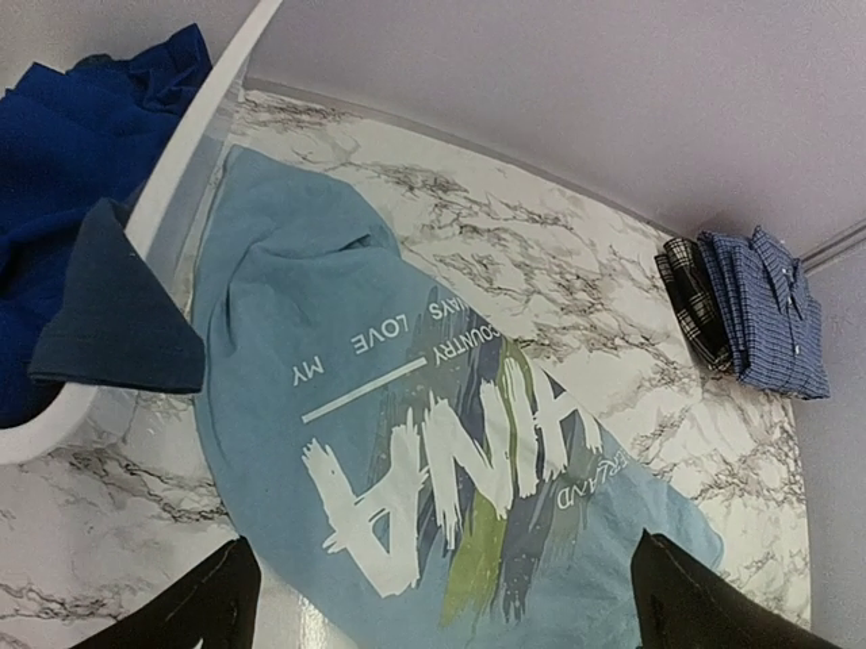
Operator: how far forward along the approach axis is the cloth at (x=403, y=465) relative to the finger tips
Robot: Something like 19.5 centimetres.
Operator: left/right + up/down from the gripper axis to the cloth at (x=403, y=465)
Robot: Move the gripper 3.0 centimetres to the left and 13.8 centimetres down.
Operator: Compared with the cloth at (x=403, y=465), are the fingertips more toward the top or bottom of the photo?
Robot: The fingertips are nearer the bottom of the photo than the cloth at (x=403, y=465).
